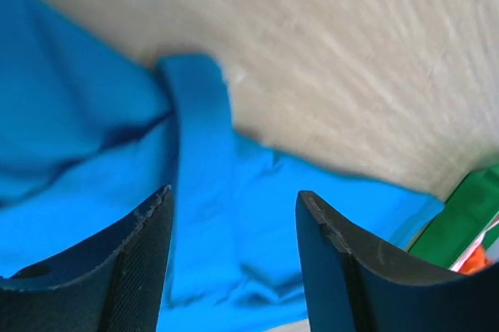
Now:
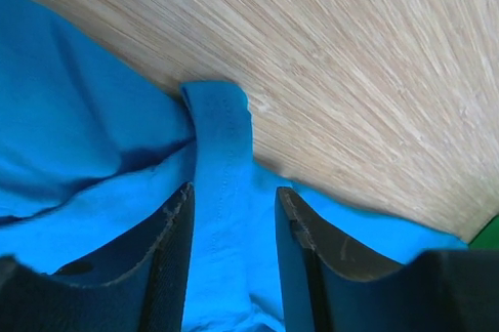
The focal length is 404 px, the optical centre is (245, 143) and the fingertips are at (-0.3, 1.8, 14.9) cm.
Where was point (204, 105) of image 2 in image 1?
[183, 76]
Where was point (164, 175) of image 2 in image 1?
[147, 150]
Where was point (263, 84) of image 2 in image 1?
[238, 54]
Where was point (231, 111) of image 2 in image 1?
[209, 81]
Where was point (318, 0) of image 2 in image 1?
out of view
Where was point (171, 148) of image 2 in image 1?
[153, 121]
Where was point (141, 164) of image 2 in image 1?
[125, 137]
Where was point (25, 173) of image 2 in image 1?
[12, 152]
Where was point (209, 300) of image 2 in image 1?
[199, 273]
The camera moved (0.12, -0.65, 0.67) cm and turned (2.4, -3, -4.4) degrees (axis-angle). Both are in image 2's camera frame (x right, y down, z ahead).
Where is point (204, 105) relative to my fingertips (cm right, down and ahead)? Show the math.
Match in image 1: (183, 76)
Lens distortion: small
With the camera's turn undone = (183, 76) rotated by (-2.4, 3, 4.4) degrees = (209, 90)
Parallax in y = 90 - 105 = -15 px
Pixels from centre = 90 - 143 = -53 px
Depth = (focal length * move down - pixels from centre * move ahead) / parallax = (404 * (-0.65) - (-53) * 0.67) / (-15) = (-262.6 - (-35.51)) / (-15) = -227.09 / (-15) = 15.1 cm
Right of the camera = (x - centre x) * depth / focal length = (204 - 245) * 15.1 / 404 = -1.5 cm
Down from the camera = (y - centre y) * depth / focal length = (105 - 143) * 15.1 / 404 = -1.4 cm
Offset = (right, down, depth) - fingertips = (-1.5, -1.4, 15.1) - (-0.3, 1.8, 14.9) = (-1.2, -3.2, 0.2) cm
Would closing now pinch that exact spot? no
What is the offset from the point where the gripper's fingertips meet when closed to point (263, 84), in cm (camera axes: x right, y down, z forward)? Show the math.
Match in image 1: (238, 54)
Lens distortion: small
With the camera's turn undone = (238, 54) rotated by (-2.4, 3, 4.4) degrees = (265, 72)
Parallax in y = 72 - 84 = -12 px
Pixels from centre = 72 - 143 = -71 px
Depth = (focal length * move down - pixels from centre * move ahead) / parallax = (404 * (-0.65) - (-71) * 0.67) / (-12) = (-262.6 - (-47.57)) / (-12) = -215.03 / (-12) = 17.9 cm
Right of the camera = (x - centre x) * depth / focal length = (263 - 245) * 17.9 / 404 = 0.8 cm
Down from the camera = (y - centre y) * depth / focal length = (84 - 143) * 17.9 / 404 = -2.6 cm
Offset = (right, down, depth) - fingertips = (0.8, -2.6, 17.9) - (-0.3, 1.8, 14.9) = (1.1, -4.4, 3.0) cm
Would closing now pinch that exact spot? no
